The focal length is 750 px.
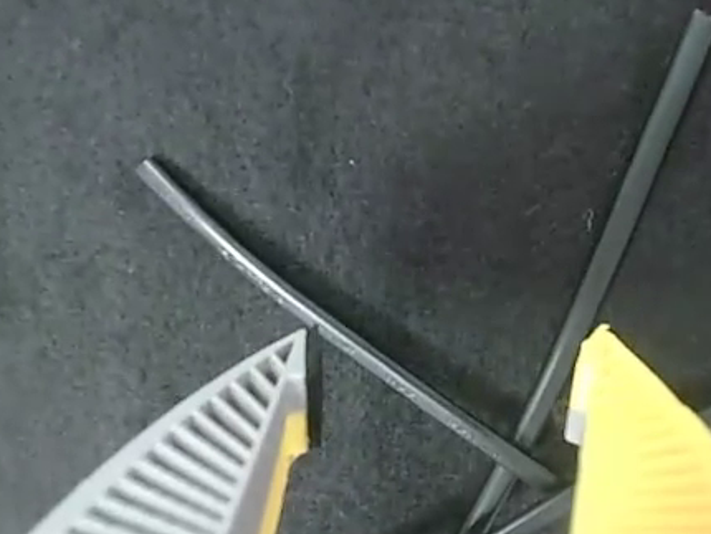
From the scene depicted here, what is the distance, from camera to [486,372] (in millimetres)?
149

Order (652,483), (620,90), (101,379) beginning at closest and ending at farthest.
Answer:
(652,483)
(620,90)
(101,379)

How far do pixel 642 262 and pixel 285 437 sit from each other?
75 millimetres

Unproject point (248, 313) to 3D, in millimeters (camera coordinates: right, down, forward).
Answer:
(-21, 9, 148)

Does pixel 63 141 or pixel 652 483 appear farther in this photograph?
pixel 63 141

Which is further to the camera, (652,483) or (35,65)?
(35,65)

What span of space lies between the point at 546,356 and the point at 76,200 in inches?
3.76

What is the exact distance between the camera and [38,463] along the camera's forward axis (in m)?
0.160

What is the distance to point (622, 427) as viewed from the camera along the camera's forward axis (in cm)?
10.3

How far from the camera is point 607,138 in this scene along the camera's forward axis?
136 mm

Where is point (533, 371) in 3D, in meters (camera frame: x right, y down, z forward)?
(0.035, 0.020, 0.148)

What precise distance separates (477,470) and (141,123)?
0.312 ft

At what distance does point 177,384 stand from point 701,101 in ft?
0.369

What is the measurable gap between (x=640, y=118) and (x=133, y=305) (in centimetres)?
10.2

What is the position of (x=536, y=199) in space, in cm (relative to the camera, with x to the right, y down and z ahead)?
(3.4, -1.3, 13.9)

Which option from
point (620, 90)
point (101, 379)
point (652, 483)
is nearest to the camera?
point (652, 483)

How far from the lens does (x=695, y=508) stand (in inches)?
3.47

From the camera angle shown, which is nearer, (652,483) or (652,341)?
(652,483)

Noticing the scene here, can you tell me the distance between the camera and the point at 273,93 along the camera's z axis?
13.6cm

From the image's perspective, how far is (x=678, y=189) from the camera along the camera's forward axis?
13.8 centimetres

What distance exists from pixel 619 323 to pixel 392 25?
0.070 m

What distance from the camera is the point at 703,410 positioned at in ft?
0.489

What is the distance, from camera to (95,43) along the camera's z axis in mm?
135
